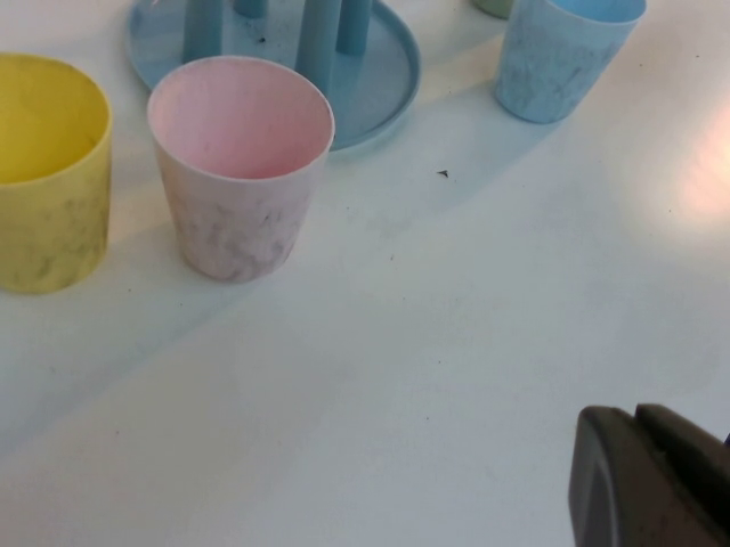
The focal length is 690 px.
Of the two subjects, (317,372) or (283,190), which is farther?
(317,372)

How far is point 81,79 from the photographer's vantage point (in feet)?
0.982

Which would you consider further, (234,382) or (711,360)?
(711,360)

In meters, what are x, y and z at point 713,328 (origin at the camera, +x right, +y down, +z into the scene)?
(0.199, 0.026, 0.393)

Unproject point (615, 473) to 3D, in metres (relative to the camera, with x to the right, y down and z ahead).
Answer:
(0.033, 0.025, 0.089)

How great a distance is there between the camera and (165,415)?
12.10 inches

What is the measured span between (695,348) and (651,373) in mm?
36

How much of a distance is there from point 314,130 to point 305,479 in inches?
6.18

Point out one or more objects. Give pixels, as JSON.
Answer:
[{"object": "pink cup", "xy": [240, 172]}]

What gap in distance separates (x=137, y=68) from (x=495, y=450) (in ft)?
1.010

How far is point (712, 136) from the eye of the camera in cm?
50.0

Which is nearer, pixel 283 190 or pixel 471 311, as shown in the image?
pixel 283 190

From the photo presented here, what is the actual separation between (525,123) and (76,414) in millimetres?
332

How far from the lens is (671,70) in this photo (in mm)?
538

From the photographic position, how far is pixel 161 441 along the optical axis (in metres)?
0.300

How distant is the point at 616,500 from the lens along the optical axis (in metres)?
0.084

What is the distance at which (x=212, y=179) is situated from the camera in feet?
0.900

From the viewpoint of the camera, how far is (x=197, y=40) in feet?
1.387
